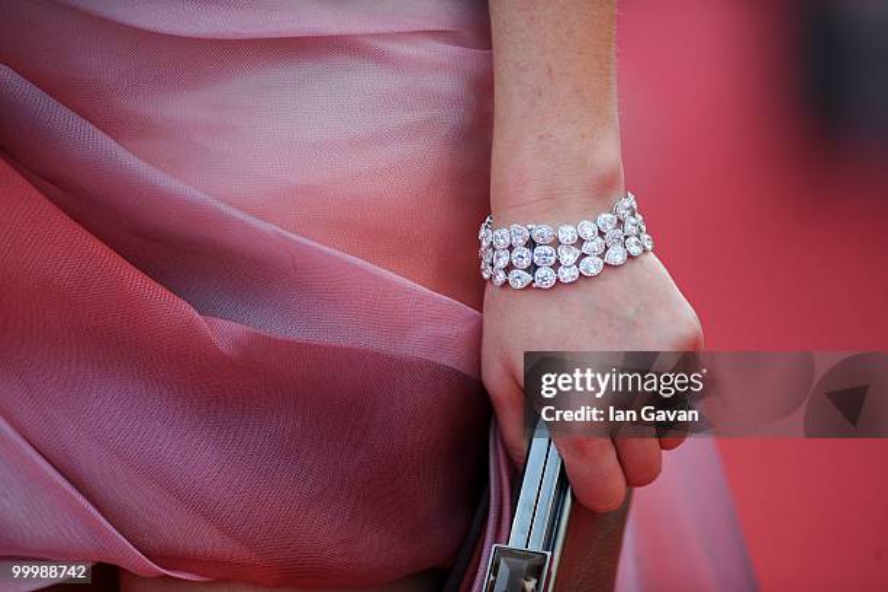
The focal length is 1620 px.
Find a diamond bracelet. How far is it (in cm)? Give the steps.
Position in the image: (562, 247)
Endpoints: (481, 263), (646, 231)
Apparent size = √((646 − 481)² + (263 − 231)²) = 168 px
Real size ≈ 6.7 cm
Depth = focal length × real size / apparent size = 1620 × 6.7 / 168 = 64.6 cm
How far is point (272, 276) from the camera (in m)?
0.65
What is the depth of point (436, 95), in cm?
66.8
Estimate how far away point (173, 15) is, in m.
0.64
